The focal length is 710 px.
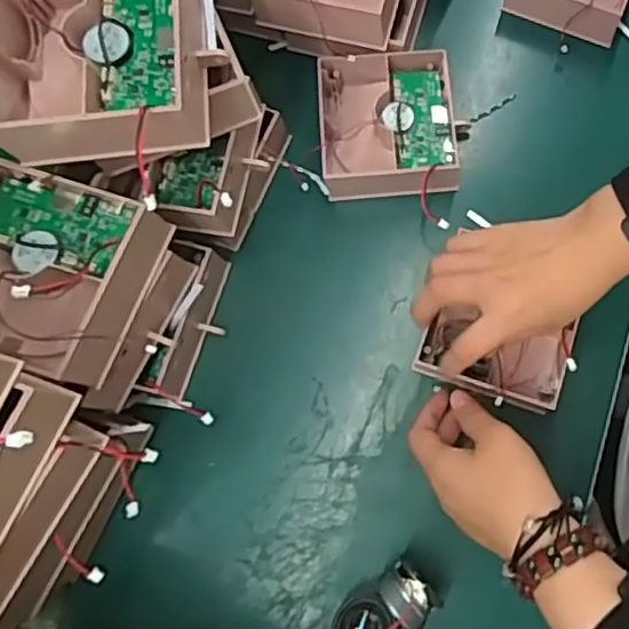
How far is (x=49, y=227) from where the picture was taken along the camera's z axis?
0.433 m

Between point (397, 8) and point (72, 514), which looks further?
point (397, 8)

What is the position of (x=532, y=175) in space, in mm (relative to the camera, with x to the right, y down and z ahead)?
(172, -109, 533)

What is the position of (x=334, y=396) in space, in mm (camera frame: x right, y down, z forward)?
(18, 55, 533)

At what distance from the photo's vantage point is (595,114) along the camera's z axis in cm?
54.0

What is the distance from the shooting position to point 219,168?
1.583 ft

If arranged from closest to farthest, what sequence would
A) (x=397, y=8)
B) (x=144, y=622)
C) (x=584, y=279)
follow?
(x=584, y=279) < (x=144, y=622) < (x=397, y=8)

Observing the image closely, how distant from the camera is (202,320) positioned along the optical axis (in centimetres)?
53.6

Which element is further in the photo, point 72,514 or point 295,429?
point 295,429

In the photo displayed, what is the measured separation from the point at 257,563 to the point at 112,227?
0.802 ft

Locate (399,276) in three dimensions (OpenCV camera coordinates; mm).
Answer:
(66, -30, 540)

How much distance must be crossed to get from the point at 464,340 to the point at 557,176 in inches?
7.43

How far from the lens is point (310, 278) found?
54.4 cm

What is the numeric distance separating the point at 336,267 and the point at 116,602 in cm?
24.6

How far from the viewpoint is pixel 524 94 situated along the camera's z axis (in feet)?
1.796

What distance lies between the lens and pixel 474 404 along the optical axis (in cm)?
45.6

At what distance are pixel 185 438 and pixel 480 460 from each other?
21.2 centimetres

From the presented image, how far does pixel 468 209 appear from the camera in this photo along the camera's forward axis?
0.537m

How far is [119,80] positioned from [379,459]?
0.301 m

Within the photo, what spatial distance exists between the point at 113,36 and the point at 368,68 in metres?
0.226

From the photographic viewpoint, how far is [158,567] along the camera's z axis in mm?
521

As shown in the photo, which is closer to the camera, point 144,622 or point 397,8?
point 144,622

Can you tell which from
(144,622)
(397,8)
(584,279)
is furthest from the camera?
(397,8)
